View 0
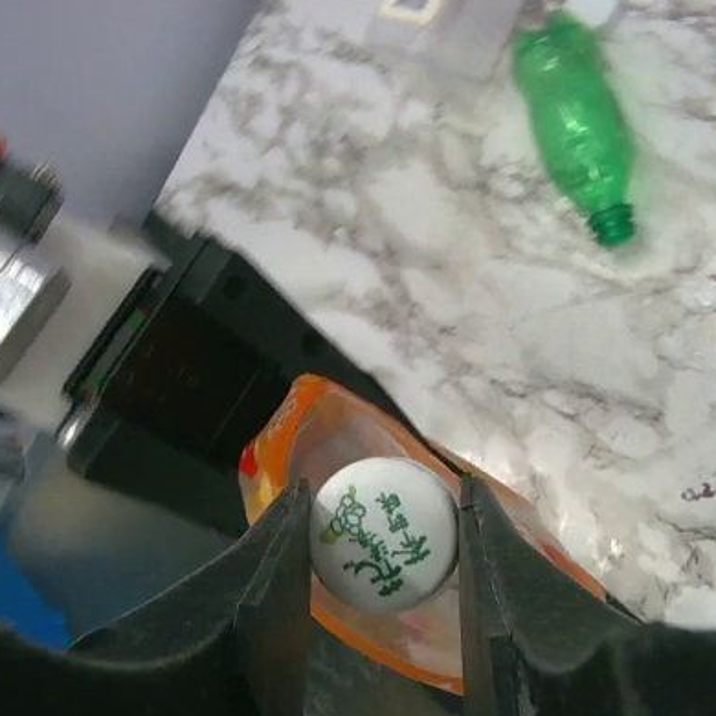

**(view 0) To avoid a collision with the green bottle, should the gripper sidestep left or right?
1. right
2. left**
2

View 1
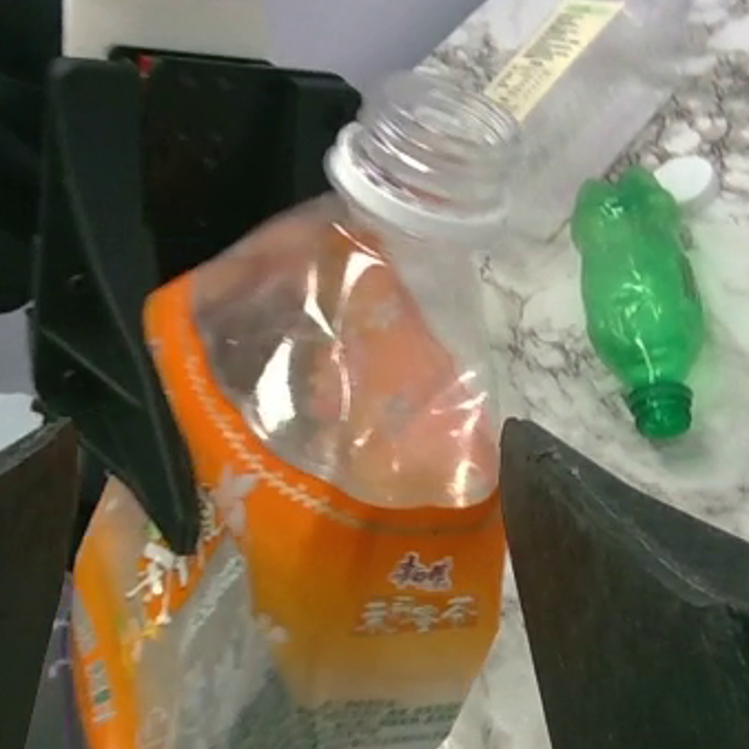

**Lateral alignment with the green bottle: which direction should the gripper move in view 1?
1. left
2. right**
2

